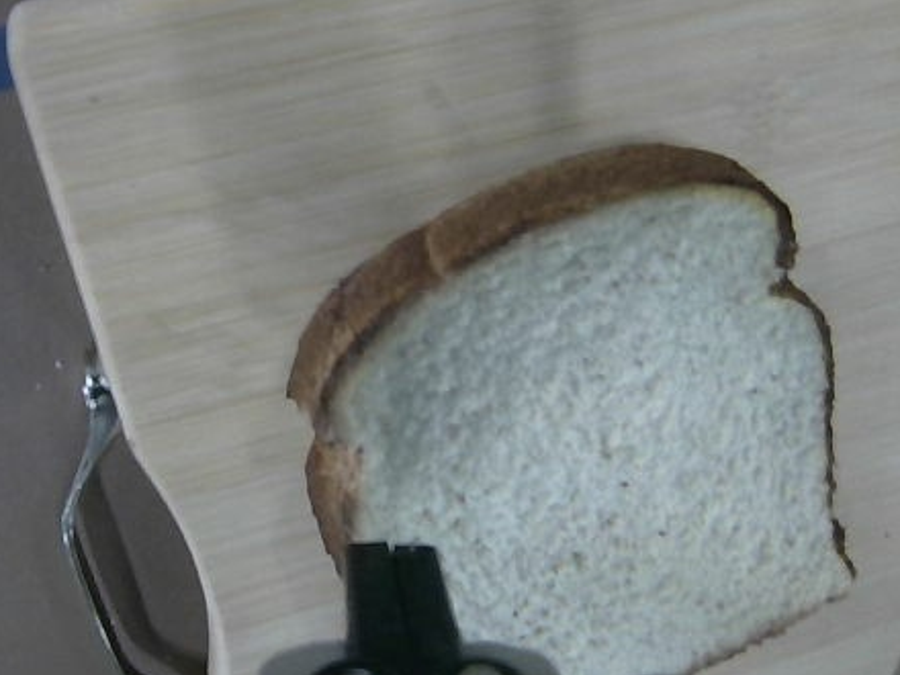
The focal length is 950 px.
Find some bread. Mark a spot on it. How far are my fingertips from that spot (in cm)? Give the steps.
Where the fingertips would meet: pixel (390, 609), depth ≈ 16.0 cm
Bread: pixel (567, 387), depth ≈ 16.6 cm
Forward = object depth - fingertip depth = 16.6 - 16.0 = 0.6 cm
Right of the fingertips ≈ 3.1 cm
Down from the fingertips ≈ -3.6 cm
Straight-line distance = sqrt(forward^2 + right^2 + down^2) = sqrt(0.6^2 + 3.1^2 + (-3.6)^2) = 4.8 cm
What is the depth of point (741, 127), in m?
0.170
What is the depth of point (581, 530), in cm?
18.4
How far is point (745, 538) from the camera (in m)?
0.199
